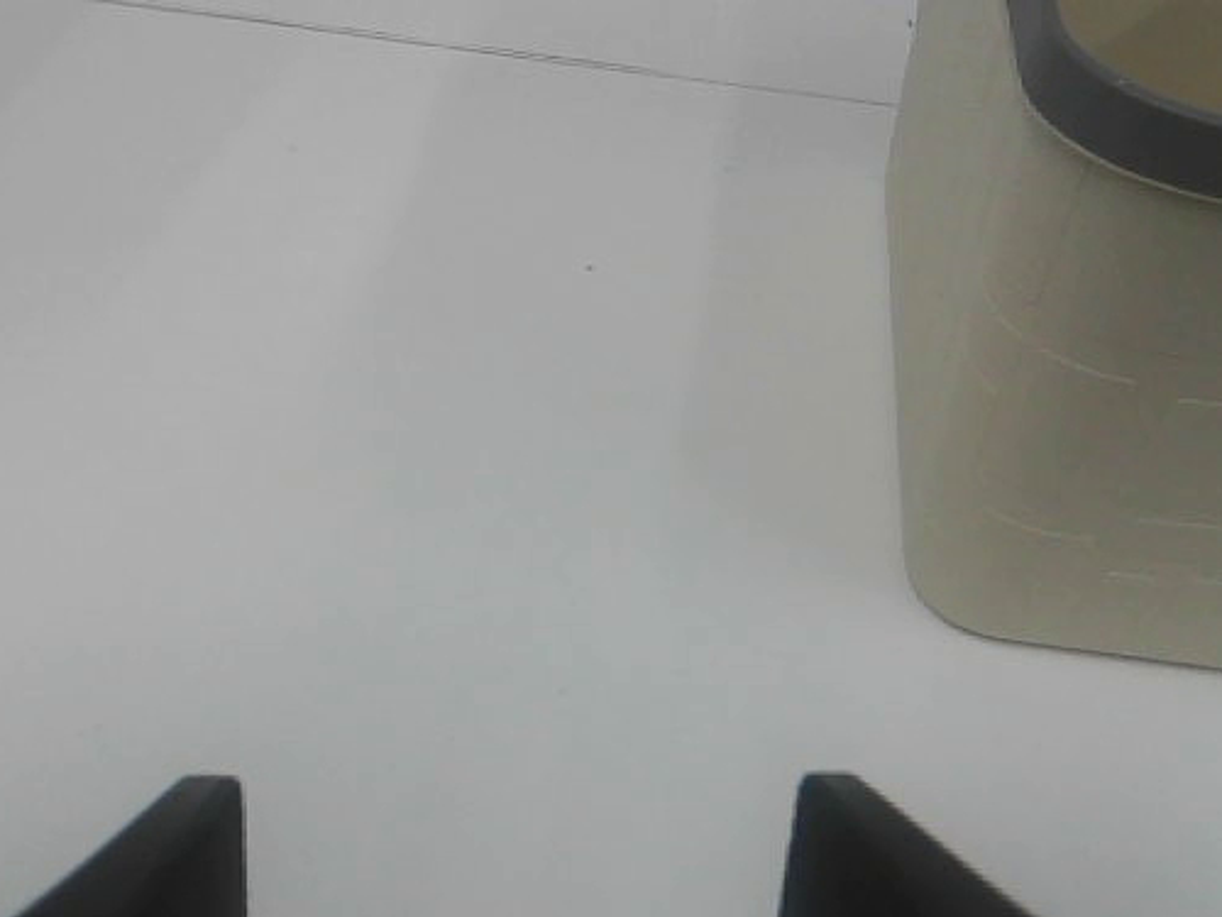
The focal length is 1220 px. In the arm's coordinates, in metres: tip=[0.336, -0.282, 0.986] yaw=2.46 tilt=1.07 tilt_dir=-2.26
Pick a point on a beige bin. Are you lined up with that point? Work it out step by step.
Beige bin: pixel (1101, 368)
Where the gripper would land if lowered vertically: below the picture
Offset right in the picture ≈ 0.167 m
Offset up in the picture ≈ 0.199 m
Picture right, in the arm's axes = (cos(yaw), sin(yaw)) = (cos(2.46), sin(2.46)) = (-0.777, 0.630)
Picture up, in the arm's axes = (-sin(yaw), cos(yaw)) = (-0.630, -0.777)
Move = offset right × picture right + offset up × picture up = 0.167 × (-0.777, 0.630) + 0.199 × (-0.630, -0.777) = (-0.255, -0.049) m
New position = tip + move = (0.336, -0.282) + (-0.255, -0.049) = (0.081, -0.331) m
Distance to move = √((-0.255)² + (-0.049)²) = 0.260 m
Lined up (within 0.02 m)? 0.260 ≥ 0.02, so no
